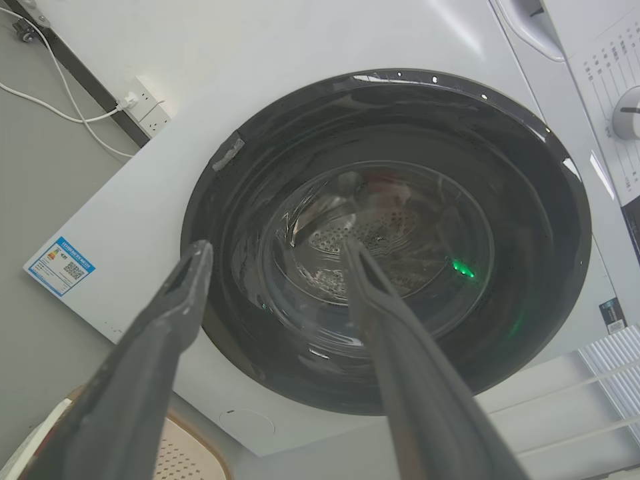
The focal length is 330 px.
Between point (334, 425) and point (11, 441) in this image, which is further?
point (334, 425)

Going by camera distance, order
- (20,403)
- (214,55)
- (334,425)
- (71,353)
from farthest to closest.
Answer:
(214,55) → (334,425) → (71,353) → (20,403)

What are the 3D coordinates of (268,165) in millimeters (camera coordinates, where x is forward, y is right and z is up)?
(365, -59, 84)

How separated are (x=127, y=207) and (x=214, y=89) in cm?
20.7

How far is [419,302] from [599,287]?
24.8 cm

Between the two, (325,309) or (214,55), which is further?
(214,55)

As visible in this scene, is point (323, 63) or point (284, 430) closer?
point (323, 63)

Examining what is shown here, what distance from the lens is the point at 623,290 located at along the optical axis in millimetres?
506

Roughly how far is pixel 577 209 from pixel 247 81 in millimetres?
384

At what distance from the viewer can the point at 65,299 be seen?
0.511 m

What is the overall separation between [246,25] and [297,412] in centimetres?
95.8

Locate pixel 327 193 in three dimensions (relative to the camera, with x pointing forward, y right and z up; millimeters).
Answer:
(437, 8, 62)

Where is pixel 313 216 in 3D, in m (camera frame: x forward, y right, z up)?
(0.465, -0.011, 0.034)

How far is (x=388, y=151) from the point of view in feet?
1.224

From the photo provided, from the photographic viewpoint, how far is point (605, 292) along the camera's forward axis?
1.649ft

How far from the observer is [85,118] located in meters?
0.856

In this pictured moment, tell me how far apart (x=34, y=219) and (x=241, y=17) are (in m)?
0.718

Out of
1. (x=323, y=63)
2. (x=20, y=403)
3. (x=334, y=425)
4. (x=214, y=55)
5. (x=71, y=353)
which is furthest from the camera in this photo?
(x=214, y=55)

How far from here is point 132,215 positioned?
16.80 inches

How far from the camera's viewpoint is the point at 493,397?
1.828 metres

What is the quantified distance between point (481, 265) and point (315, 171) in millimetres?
249

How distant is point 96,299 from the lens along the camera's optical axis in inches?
19.96

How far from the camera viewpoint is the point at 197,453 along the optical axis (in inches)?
18.94
